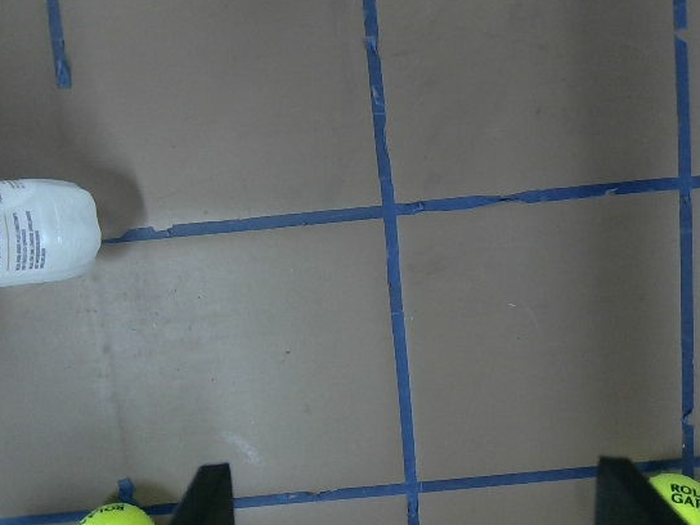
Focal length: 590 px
Query: How far is point [387, 354] from me, looking through this camera (cm)? Format: JSON
Result: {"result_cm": 49.4}
Query: I'd like to know the distance between point [245, 227] and point [324, 368]. Use cm. Format: JSON
Result: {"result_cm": 13.4}
Query: How far away does point [245, 227] sit from the point where this was shot (cm)? Format: JSON
Result: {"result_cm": 48.1}
Query: So how far is point [342, 291] from point [387, 354] (cm)? Format: JSON
Result: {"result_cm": 6.5}
Query: Compute the norm of the vector from point [232, 396] to point [124, 241]. Use cm. Format: JSON
Result: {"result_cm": 15.6}
